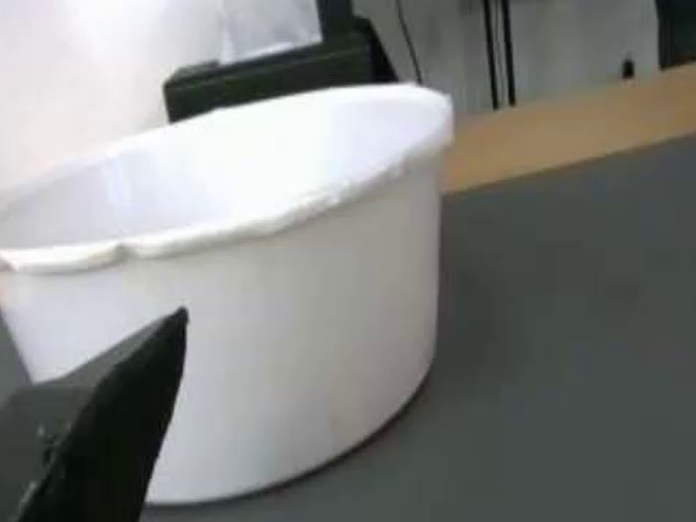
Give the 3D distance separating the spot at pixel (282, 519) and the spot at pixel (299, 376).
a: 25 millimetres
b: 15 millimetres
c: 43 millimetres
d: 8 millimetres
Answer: c
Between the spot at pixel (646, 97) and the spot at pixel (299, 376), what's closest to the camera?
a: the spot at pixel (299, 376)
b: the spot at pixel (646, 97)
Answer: a
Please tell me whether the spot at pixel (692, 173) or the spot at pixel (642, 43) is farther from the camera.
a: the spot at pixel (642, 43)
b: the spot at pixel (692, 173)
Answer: a
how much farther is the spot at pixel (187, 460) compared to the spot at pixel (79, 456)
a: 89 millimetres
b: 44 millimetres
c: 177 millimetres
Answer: c
